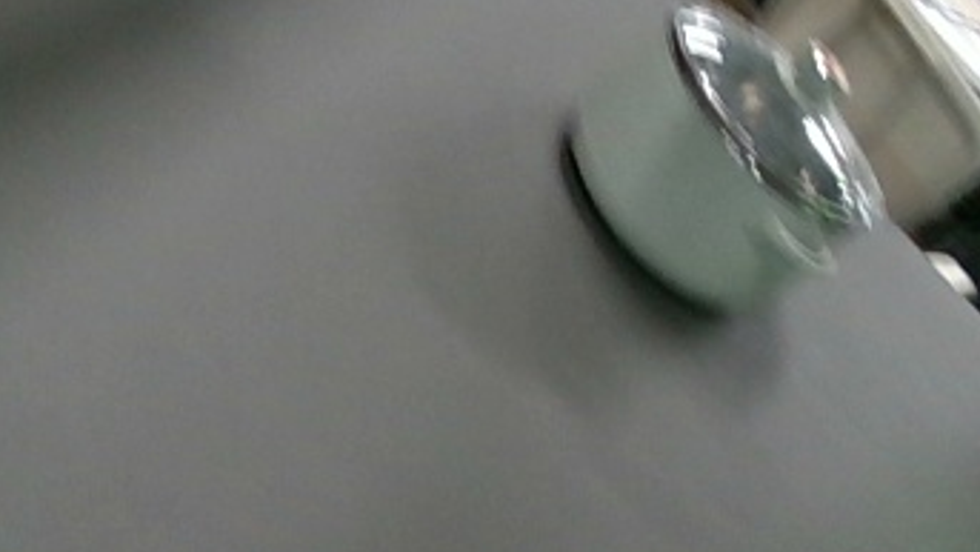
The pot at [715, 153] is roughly twenty-one centimetres across.
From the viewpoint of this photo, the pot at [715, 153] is eighty-four centimetres away.
